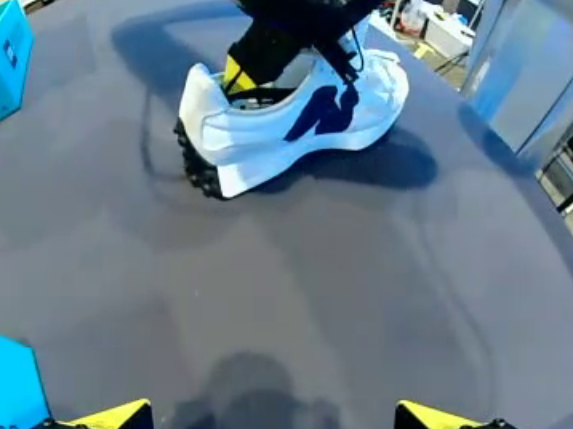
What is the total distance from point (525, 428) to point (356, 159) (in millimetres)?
337

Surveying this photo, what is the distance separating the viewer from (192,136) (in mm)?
274

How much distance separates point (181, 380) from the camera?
231mm

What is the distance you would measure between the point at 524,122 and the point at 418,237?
0.616m

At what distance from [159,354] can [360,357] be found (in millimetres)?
165

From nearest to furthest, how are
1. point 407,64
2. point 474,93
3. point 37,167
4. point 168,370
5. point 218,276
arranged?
point 168,370
point 218,276
point 37,167
point 407,64
point 474,93

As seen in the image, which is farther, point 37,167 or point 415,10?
point 415,10

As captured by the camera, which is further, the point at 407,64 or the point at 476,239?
the point at 407,64

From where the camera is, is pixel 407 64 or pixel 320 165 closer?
pixel 320 165

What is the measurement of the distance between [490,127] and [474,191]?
0.524 ft

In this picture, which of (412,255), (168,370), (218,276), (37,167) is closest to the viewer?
(168,370)

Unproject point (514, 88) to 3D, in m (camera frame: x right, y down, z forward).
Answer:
(0.514, -0.315, 0.611)

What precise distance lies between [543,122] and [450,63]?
1608 millimetres

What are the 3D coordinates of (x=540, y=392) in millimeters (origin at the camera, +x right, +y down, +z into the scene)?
(265, 165, 237)

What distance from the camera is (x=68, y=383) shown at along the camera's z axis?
0.216 m

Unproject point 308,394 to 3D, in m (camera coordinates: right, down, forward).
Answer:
(0.018, 0.137, 0.233)

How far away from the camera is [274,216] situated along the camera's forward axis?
318mm

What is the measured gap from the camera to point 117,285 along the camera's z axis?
0.269m

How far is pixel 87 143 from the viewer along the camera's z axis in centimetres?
36.3

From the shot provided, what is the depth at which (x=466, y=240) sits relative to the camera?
0.323m

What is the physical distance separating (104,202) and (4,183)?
18.2 centimetres

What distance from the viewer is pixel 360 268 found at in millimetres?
296

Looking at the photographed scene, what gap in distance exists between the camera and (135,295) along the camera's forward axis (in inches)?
10.47
